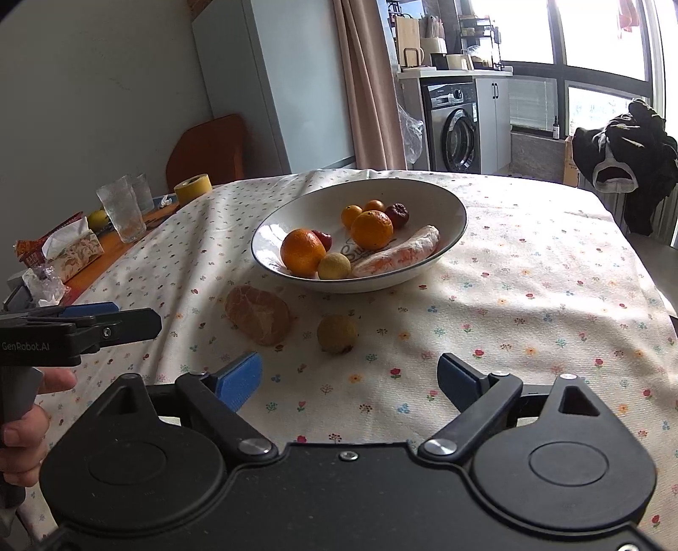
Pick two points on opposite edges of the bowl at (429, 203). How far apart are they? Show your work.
Physical size ≈ 19.3 cm
Edges: (254, 257), (466, 215)
Size in pixels = √((466 - 254)² + (257 - 215)²) = 216 px
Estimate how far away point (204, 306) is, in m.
0.286
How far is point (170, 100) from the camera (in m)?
1.086
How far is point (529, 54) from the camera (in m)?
1.782
